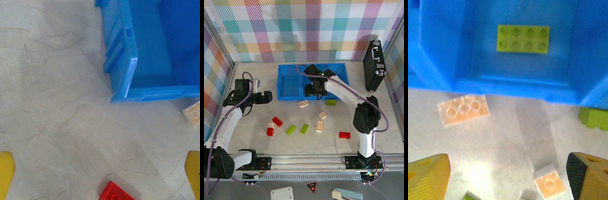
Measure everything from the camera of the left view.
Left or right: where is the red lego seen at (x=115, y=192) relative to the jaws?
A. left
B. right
B.
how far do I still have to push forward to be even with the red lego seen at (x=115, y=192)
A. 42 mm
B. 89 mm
B.
